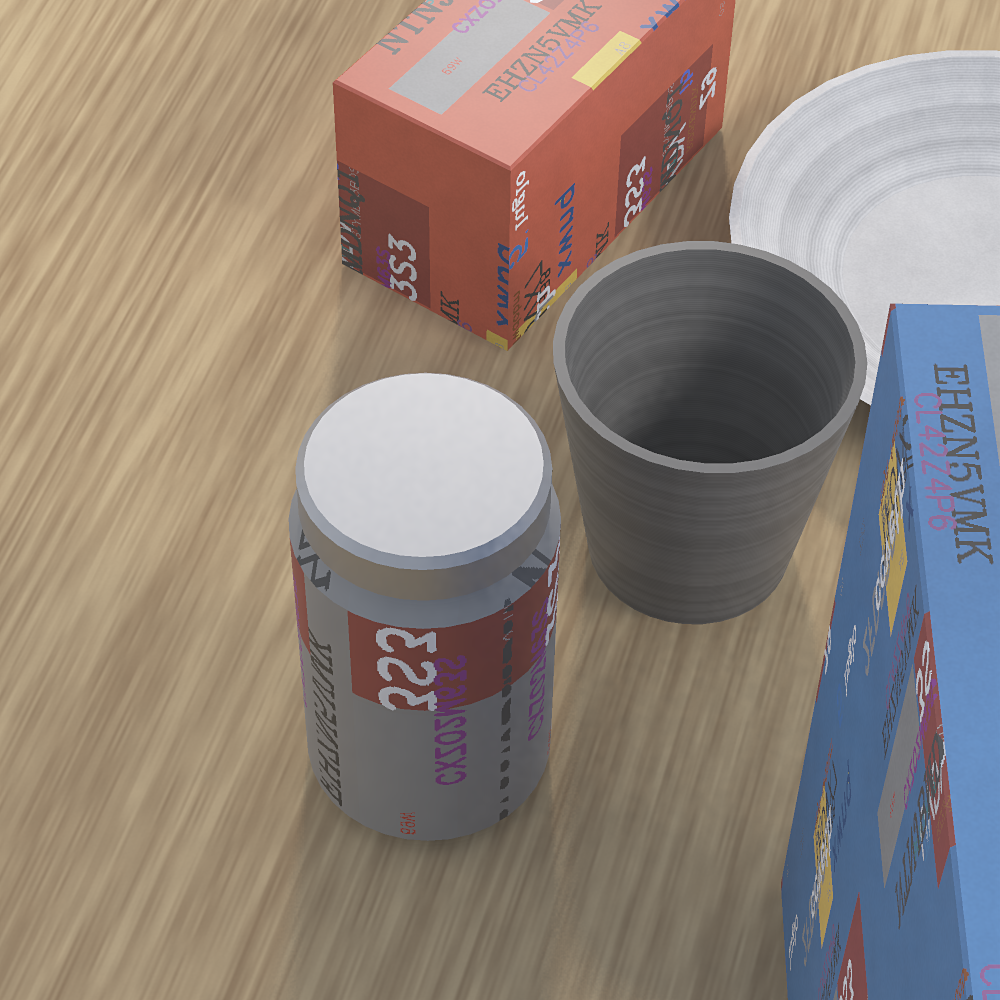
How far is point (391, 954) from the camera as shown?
614 mm

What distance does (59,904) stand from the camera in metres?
0.622

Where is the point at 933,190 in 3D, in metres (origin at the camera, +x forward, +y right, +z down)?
(0.778, 0.133, -0.095)

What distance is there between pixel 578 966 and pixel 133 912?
110mm

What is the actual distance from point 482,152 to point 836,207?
0.134 m

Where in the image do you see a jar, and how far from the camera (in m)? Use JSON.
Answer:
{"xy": [426, 603], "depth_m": 0.558}

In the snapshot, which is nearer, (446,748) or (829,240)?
(446,748)

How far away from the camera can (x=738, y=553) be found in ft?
2.122

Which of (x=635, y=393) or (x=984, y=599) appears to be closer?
(x=984, y=599)

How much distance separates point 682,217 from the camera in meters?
0.775

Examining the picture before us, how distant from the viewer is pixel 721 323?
26.52 inches

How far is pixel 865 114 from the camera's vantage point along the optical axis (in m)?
0.780

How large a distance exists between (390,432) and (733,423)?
15.4 cm

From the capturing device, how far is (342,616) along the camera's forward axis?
565 mm

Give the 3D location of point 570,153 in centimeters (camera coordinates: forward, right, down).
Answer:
(71.1, 2.0, -9.7)

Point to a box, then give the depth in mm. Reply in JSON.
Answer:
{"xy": [518, 144], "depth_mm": 688}

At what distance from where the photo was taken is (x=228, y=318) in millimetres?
747

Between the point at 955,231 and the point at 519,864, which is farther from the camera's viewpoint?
the point at 955,231

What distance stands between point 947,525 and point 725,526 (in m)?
0.202
